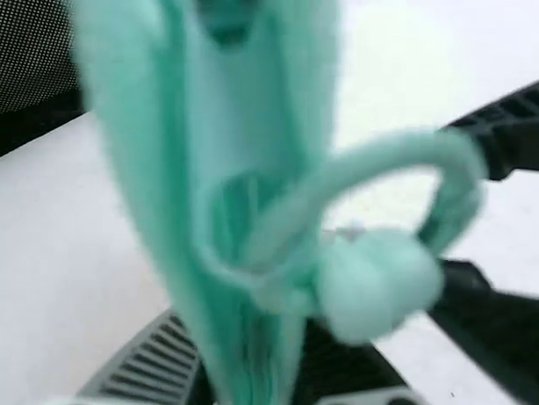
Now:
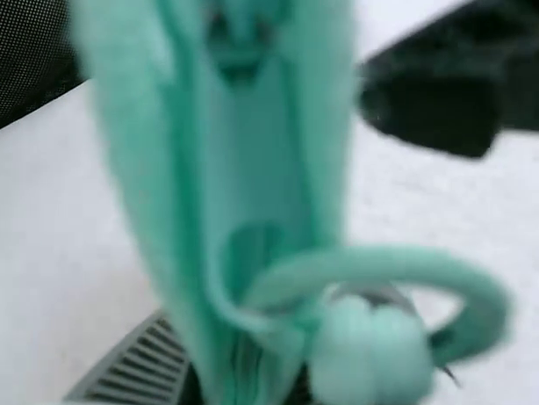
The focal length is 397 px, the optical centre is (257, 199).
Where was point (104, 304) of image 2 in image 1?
[138, 319]
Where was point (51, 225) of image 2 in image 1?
[91, 235]
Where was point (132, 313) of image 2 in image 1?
hidden
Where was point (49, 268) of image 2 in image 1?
[87, 277]
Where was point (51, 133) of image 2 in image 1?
[97, 144]
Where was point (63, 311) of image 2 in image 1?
[98, 322]
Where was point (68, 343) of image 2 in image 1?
[101, 355]
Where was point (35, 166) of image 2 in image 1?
[80, 175]
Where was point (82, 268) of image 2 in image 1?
[120, 281]
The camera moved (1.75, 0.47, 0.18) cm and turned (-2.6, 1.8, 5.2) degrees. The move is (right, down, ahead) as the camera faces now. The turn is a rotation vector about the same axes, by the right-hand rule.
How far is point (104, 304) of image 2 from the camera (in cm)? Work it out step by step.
Same point in image 1: (138, 319)
Lens distortion: small
Corrected for the turn = (138, 319) rotated by (2.6, -1.8, -5.2) degrees = (137, 311)
Disparity in x = 137 - 104 = 33 px
Pixels from centre = 137 - 257 = -120 px
Depth = (focal length × move right - pixels from centre × move ahead) / disparity = (397 × 1.75 - (-120) × 0.18) / 33 = (694.75 - (-21.6)) / 33 = 716.35 / 33 = 21.7 cm
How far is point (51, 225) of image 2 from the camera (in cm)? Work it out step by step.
Same point in image 1: (91, 235)
Lens distortion: small
Corrected for the turn = (91, 235) rotated by (2.6, -1.8, -5.2) degrees = (80, 233)
Disparity in x = 80 - 51 = 29 px
Pixels from centre = 80 - 257 = -177 px
Depth = (focal length × move right - pixels from centre × move ahead) / disparity = (397 × 1.75 - (-177) × 0.18) / 29 = (694.75 - (-31.86)) / 29 = 726.61 / 29 = 25.1 cm
